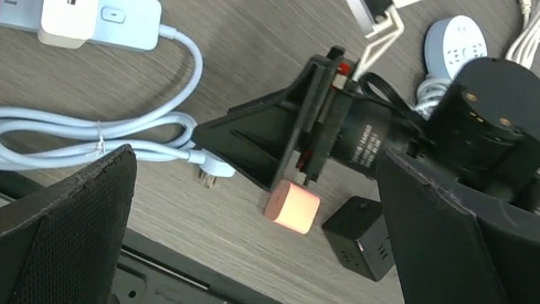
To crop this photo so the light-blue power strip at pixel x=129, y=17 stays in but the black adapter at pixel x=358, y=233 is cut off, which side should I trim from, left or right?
Right.
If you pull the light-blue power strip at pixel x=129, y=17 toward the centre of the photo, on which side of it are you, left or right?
Right.
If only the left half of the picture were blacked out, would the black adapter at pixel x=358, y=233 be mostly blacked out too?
No.
